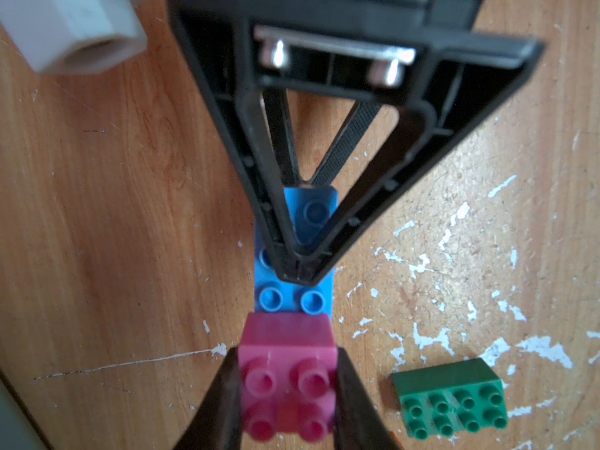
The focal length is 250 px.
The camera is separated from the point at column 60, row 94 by 6.4 in.
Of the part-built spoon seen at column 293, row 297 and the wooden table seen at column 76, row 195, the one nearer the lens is the part-built spoon.
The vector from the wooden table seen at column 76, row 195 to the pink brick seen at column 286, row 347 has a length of 7.6 in.
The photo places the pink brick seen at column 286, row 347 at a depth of 3.3 in.
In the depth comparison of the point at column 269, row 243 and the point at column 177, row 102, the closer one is the point at column 269, row 243.
